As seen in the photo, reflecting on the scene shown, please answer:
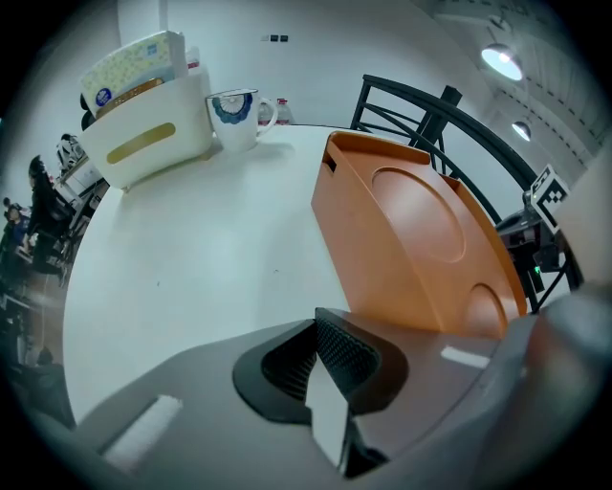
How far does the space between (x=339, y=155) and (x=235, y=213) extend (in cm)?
13.1

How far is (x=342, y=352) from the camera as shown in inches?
2.75

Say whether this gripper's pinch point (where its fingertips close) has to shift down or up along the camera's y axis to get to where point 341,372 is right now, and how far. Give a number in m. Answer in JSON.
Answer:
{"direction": "down", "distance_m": 0.026}

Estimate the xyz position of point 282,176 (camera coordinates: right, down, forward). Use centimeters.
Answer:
(-4.0, -10.2, 20.2)

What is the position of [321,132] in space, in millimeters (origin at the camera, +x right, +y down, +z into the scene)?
(33, -290, 319)

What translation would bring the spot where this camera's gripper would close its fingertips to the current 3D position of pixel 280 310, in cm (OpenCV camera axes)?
(-3.3, 0.5, 0.9)

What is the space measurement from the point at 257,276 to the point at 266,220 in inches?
2.56

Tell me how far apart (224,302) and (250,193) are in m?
0.14

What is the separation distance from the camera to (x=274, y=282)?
13.0 cm

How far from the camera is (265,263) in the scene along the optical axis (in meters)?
0.14

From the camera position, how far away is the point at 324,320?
0.283 ft

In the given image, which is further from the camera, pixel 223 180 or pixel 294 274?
pixel 223 180

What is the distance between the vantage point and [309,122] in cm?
177.6

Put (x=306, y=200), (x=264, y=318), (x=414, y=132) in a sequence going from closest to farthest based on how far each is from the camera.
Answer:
(x=264, y=318) < (x=306, y=200) < (x=414, y=132)

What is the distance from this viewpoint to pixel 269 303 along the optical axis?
121 millimetres

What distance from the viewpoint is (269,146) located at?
0.24 meters

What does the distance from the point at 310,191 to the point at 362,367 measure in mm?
193

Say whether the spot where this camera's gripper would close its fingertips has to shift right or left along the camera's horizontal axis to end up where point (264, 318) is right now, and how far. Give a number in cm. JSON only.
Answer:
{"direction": "left", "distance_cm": 4.7}

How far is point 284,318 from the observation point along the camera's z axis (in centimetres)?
11.6

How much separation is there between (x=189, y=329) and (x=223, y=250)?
0.08 metres

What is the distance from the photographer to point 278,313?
0.12 meters

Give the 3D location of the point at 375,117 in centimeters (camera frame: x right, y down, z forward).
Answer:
(89.5, -172.1, 147.4)

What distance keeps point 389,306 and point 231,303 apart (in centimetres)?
13.0

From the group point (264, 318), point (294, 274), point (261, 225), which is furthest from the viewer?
point (261, 225)

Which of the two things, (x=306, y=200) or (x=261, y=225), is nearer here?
(x=261, y=225)

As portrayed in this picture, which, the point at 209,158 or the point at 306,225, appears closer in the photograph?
the point at 306,225

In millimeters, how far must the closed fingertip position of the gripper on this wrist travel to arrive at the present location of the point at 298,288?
29
